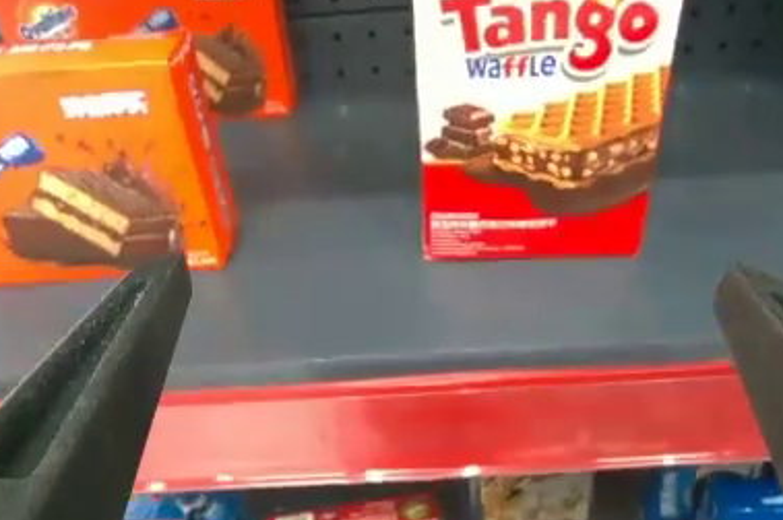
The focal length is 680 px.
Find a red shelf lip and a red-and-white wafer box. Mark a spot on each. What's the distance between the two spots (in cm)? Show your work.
Red shelf lip: at (565, 426), depth ≈ 26.2 cm
Red-and-white wafer box: at (554, 106), depth ≈ 26.9 cm
Offset across the image ≈ 12.7 cm
Depth offset = 26.9 − 26.2 = 0.7 cm
Straight-line distance = √(offset across the image² + depth offset²) = √(12.7² + 0.7²) = 12.7 cm
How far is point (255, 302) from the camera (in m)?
0.304
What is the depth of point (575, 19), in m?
0.246
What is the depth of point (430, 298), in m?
0.298
